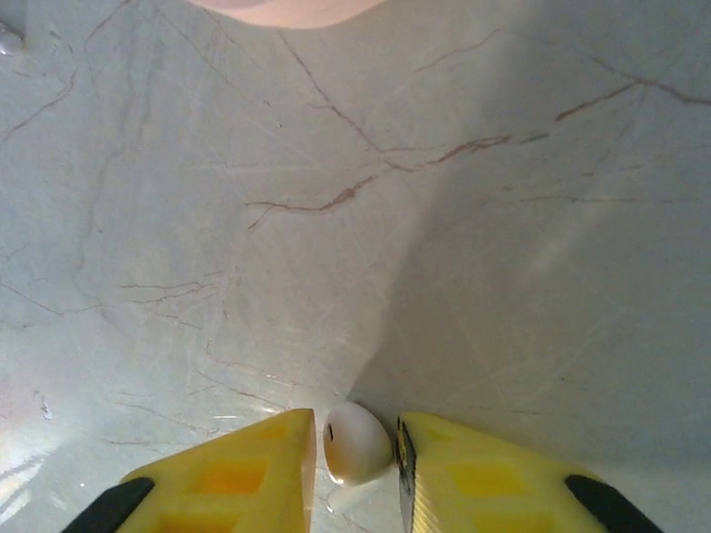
quick q: point (x=134, y=250) farther from cam than point (x=683, y=403)?

yes

Could you estimate how far point (x=264, y=492) is from the camera? Reply in plain English.

60 mm, roughly.

how far away is point (x=217, y=380) from the camera in this shot
Reply in plain English.

114 mm or so.

Tell me the distance from the viewpoint to point (x=149, y=275). Reply in plain English.

Approximately 112 mm.

